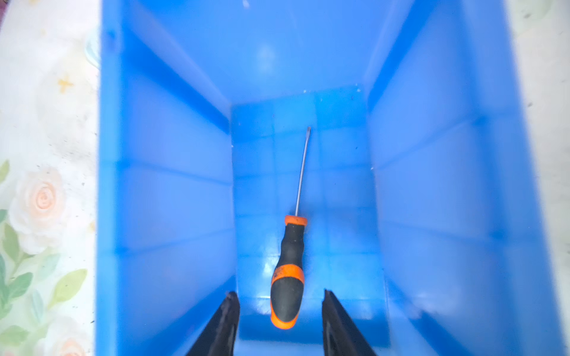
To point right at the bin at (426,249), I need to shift 7 cm to the right and 2 cm up.
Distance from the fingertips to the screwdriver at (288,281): 6 cm.
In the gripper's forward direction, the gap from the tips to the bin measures 1 cm.
